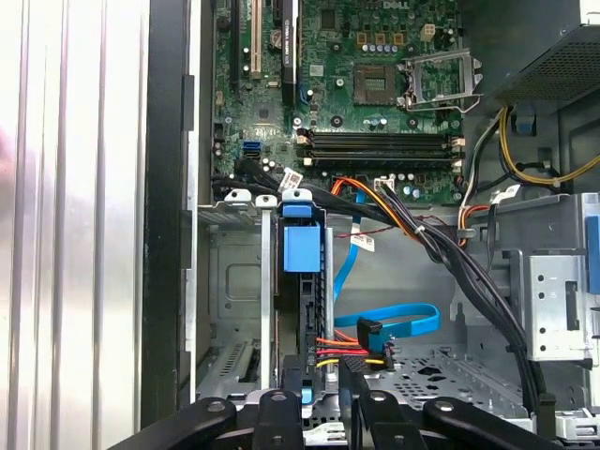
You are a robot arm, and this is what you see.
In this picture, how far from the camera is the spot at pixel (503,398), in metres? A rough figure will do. 0.24
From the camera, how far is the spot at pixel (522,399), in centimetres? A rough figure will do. 23
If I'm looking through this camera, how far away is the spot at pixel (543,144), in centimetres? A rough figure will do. 38
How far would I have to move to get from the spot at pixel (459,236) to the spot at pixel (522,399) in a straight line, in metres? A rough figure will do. 0.15
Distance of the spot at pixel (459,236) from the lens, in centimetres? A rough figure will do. 34
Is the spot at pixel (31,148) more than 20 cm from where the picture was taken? yes
